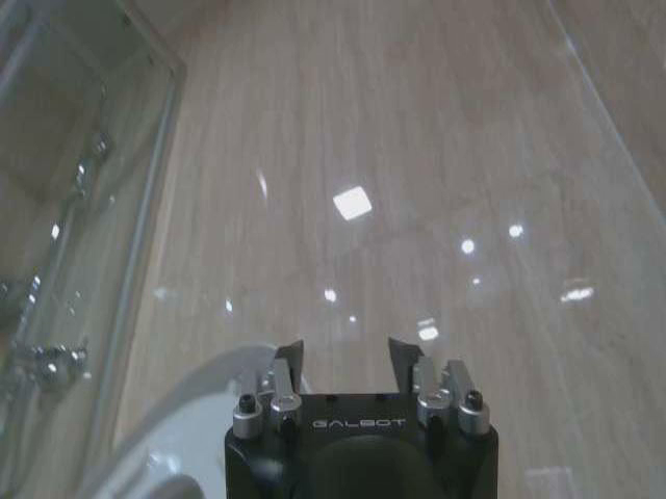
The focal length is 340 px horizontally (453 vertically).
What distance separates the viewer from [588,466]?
37.2cm

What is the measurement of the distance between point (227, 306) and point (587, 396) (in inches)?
25.45

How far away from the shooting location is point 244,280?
2.458 ft

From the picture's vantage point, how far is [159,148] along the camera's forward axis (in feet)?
3.64

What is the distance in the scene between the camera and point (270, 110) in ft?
3.04

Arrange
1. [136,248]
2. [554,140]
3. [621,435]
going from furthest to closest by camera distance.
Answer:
[136,248], [554,140], [621,435]

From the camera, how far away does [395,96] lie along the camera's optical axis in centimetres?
71.6

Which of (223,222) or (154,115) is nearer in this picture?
(223,222)

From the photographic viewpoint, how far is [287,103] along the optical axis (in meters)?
0.90

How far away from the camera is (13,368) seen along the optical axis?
0.69 m

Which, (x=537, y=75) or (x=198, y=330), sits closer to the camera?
(x=537, y=75)

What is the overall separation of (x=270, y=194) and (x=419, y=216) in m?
0.38

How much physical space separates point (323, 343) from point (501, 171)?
1.196ft

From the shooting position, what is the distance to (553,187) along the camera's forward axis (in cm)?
49.0

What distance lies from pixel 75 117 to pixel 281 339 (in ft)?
2.59

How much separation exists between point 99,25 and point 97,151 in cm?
32.9

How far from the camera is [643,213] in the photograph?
428mm

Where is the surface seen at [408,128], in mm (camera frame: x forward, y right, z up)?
(669, 137, 191)

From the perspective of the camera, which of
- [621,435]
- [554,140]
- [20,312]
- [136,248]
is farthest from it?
[136,248]

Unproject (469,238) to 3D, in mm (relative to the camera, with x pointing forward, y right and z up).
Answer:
(526, 203, 22)

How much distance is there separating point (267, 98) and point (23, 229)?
62.8cm

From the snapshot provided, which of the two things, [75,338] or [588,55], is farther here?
[75,338]

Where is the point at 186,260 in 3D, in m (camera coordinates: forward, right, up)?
(0.876, -0.399, -0.007)
